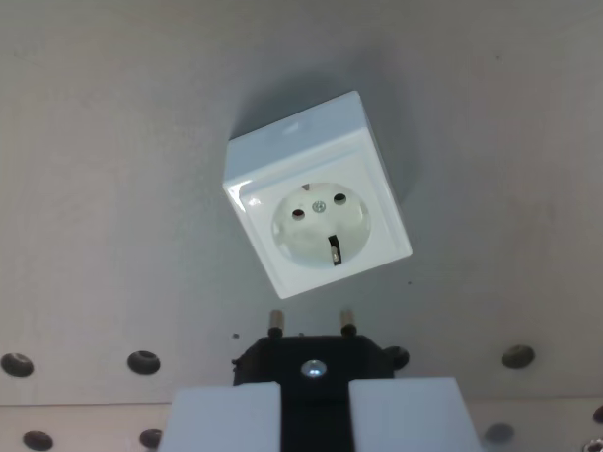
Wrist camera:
Of the spot at (360, 124) and the spot at (573, 412), the more remote from the camera is the spot at (573, 412).
The spot at (576, 10) sits 0.253 meters from the camera.
The spot at (334, 206) has a depth from the camera of 0.251 meters.
The distance between the lens and the spot at (166, 37) is 0.250 meters.
